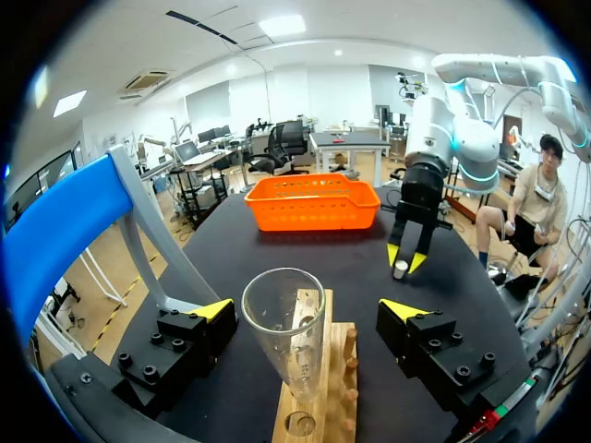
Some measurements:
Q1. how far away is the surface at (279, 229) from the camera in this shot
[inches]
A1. About 17.7 inches from the camera.

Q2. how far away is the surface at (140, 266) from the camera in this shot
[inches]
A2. About 8.3 inches from the camera.

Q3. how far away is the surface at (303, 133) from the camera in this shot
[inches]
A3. About 116.5 inches from the camera.

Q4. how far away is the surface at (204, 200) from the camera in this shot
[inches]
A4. About 89.1 inches from the camera.

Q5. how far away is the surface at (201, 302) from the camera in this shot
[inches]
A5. About 11.3 inches from the camera.

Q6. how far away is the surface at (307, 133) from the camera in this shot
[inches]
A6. About 137.1 inches from the camera.

